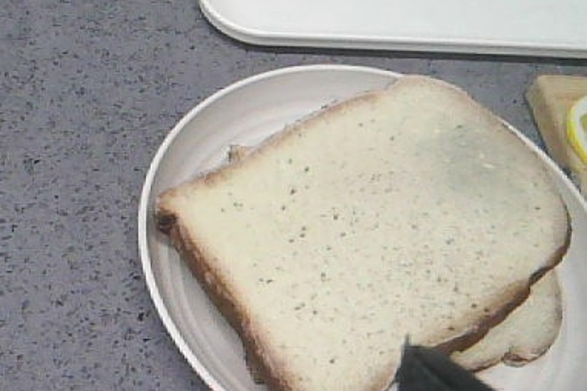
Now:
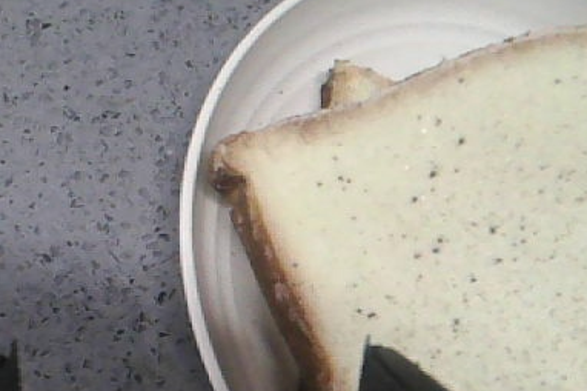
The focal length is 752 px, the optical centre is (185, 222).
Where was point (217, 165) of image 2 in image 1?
[156, 211]
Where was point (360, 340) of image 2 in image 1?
[264, 296]
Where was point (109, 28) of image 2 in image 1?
[79, 156]
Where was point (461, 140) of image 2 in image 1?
[306, 169]
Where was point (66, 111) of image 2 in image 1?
[58, 211]
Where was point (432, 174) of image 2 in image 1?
[292, 192]
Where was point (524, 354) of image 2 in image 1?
[371, 287]
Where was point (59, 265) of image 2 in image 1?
[68, 306]
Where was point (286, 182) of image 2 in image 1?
[201, 213]
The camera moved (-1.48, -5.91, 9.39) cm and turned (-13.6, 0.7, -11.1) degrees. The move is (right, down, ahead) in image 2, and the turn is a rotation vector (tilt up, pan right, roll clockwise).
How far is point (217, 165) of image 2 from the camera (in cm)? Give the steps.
Match in image 1: (156, 211)
Lens distortion: small
With the camera's turn undone = (156, 211) rotated by (13.6, -0.7, 11.1) degrees = (166, 23)
Parallax in y = 23 - 165 = -142 px
Pixels from centre = 23 - 222 = -199 px
Depth = (focal length · move down - pixels from centre · move ahead) / parallax = (752 · (-5.91) - (-199) · 9.39) / (-142) = (-4444.32 - (-1868.61)) / (-142) = -2575.71 / (-142) = 18.1 cm
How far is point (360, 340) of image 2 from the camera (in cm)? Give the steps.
Match in image 1: (264, 296)
Lens distortion: small
With the camera's turn undone = (264, 296) rotated by (13.6, -0.7, 11.1) degrees = (257, 131)
Parallax in y = 131 - 340 = -209 px
Pixels from centre = 131 - 222 = -91 px
Depth = (focal length · move down - pixels from centre · move ahead) / parallax = (752 · (-5.91) - (-91) · 9.39) / (-209) = (-4444.32 - (-854.49)) / (-209) = -3589.83 / (-209) = 17.2 cm
